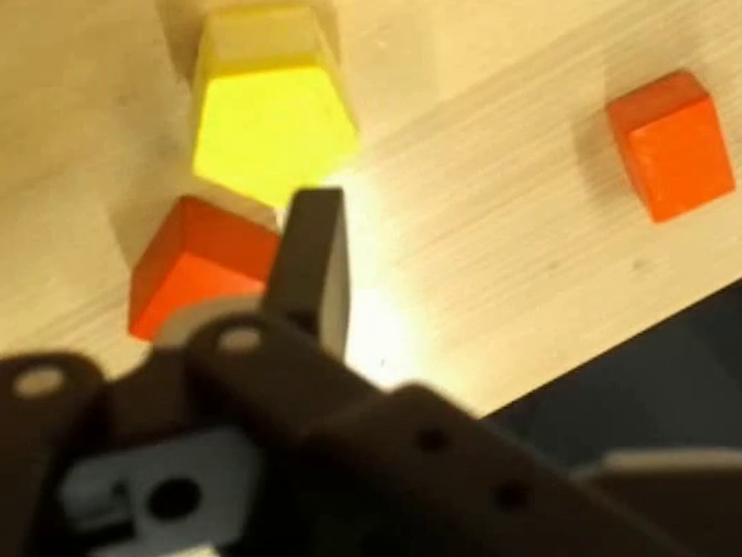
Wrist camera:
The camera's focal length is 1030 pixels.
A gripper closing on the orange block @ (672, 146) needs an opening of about 31 mm.
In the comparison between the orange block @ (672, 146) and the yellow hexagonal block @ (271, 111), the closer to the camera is the yellow hexagonal block.
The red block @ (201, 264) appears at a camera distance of 289 mm.
